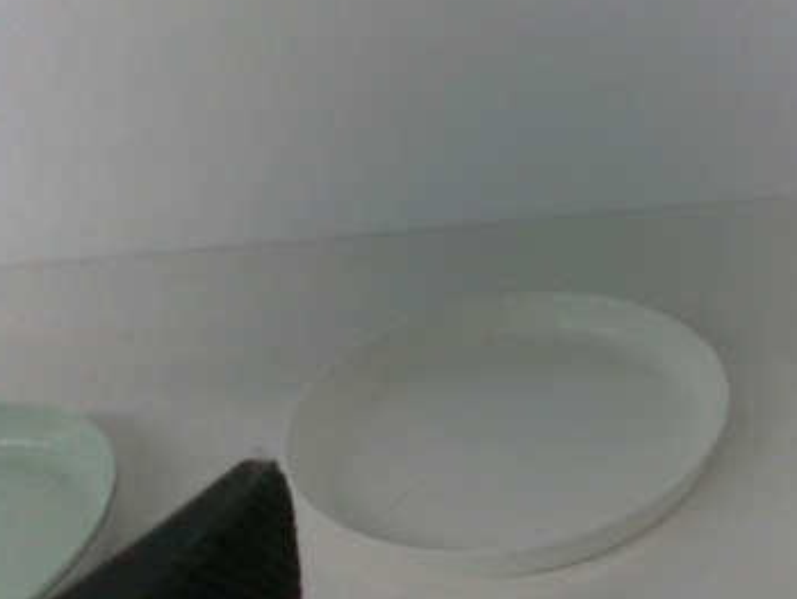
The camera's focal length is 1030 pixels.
The axial distance from the jaws to the white bowl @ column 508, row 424 is 297 mm.
To line the gripper up with the white bowl, it needs to move 25 mm to the left.
